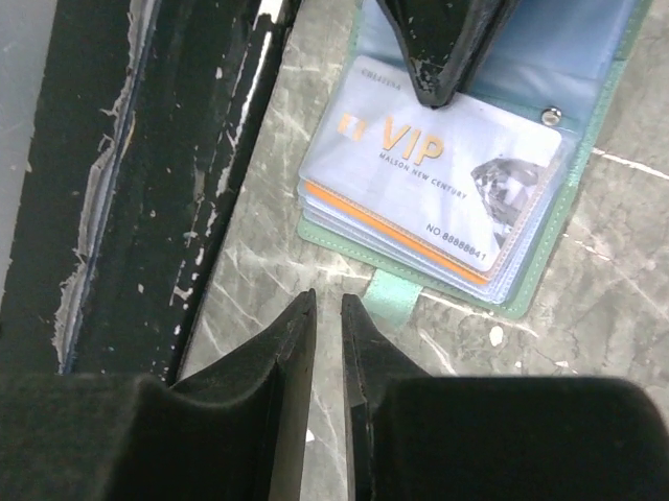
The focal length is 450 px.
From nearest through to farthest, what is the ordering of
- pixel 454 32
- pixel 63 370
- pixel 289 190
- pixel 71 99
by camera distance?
1. pixel 454 32
2. pixel 289 190
3. pixel 71 99
4. pixel 63 370

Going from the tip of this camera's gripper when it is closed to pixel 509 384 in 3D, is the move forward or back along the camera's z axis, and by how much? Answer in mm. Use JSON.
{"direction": "back", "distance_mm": 116}

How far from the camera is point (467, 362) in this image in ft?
0.65

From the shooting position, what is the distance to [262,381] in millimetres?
78

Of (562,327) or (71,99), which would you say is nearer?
(562,327)

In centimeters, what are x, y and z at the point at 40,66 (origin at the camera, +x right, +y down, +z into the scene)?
(-15.4, -9.6, 23.7)

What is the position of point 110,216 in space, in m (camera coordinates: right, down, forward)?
(-0.119, -0.018, 0.243)

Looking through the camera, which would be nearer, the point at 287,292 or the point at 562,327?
the point at 562,327

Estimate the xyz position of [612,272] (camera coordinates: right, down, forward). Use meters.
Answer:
(0.110, 0.009, 0.177)

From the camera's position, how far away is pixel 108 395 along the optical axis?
3.3 centimetres

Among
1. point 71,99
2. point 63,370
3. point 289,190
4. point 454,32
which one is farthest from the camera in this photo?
point 63,370

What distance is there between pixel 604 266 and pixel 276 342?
0.14m

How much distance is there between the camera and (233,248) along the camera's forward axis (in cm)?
22.5

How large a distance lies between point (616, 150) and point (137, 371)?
25.5 cm

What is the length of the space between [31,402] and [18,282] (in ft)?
0.92

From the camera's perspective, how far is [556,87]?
0.16 metres

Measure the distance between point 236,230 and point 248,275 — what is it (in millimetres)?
23

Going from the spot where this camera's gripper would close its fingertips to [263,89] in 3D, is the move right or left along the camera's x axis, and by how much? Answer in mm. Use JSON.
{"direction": "left", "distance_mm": 30}

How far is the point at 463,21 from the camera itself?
0.438 feet

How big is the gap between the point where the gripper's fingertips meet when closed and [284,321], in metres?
0.04

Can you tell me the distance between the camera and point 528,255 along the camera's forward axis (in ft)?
0.57

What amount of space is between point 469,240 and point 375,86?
7.4 cm

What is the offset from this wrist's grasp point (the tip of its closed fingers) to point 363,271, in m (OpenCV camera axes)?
(0.016, -0.008, 0.058)

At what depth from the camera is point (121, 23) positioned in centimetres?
21.9

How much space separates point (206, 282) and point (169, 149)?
0.226 feet

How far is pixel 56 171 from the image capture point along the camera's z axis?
0.798 ft
